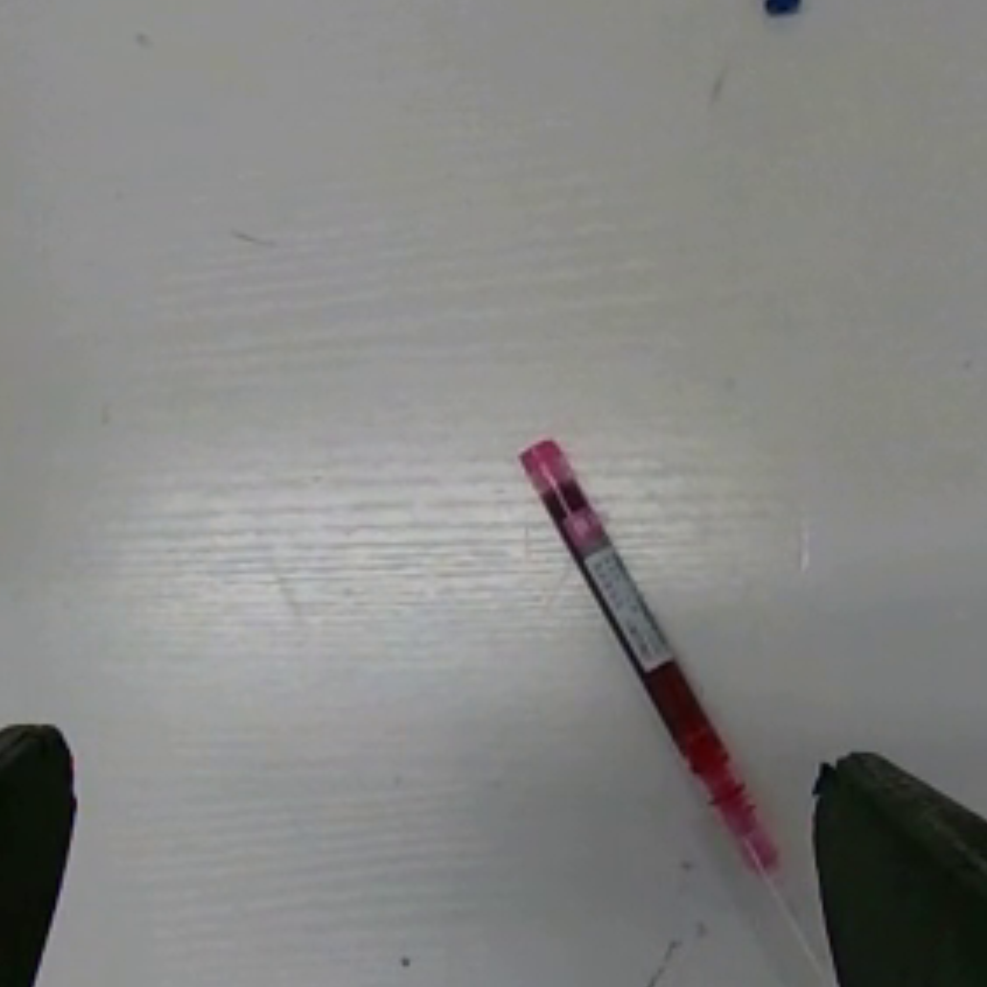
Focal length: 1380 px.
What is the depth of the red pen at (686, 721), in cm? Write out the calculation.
Real size ≈ 11.6 cm
Edges: (534, 445), (776, 883)
Apparent size = √((776 - 534)² + (883 - 445)²) = 500 px
Depth = focal length · real size / apparent size = 1380 · 11.6 / 500 = 32.0 cm
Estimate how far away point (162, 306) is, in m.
0.335
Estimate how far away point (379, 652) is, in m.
0.329
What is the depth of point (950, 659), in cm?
31.5
